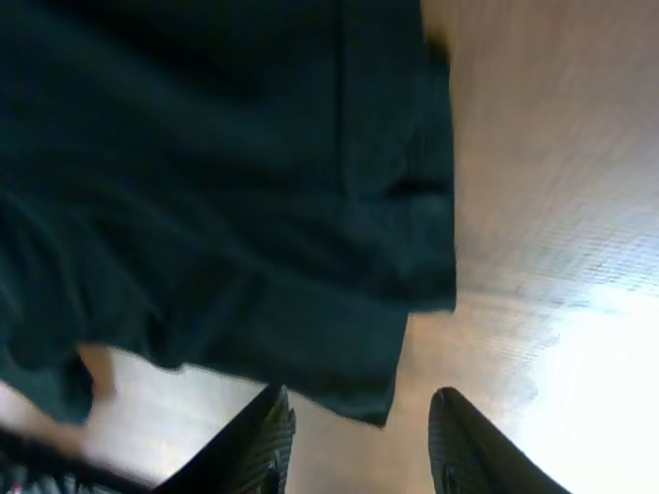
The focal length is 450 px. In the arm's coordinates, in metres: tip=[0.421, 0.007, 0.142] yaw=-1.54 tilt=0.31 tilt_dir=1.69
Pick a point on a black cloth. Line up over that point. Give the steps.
Black cloth: pixel (190, 153)
Going straight down, the gripper lands at: (447, 196)
Gap right in the picture ≈ -0.143 m
Gap up in the picture ≈ 0.010 m
Picture right, in the arm's axes = (cos(yaw), sin(yaw)) = (cos(-1.54), sin(-1.54)) = (0.031, -1.000)
Picture up, in the arm's axes = (-sin(yaw), cos(yaw)) = (1.000, 0.031)
Move = gap right * picture right + gap up * picture up = -0.143 * (0.031, -1.000) + 0.010 * (1.000, 0.031) = (0.006, 0.143) m
Goal = tip + move = (0.421, 0.007) + (0.006, 0.143) = (0.427, 0.150) m
Length of the move = sqrt(0.006^2 + 0.143^2) = 0.143 m
Already lined up (within 0.02 m)? 0.143 >= 0.02, so no
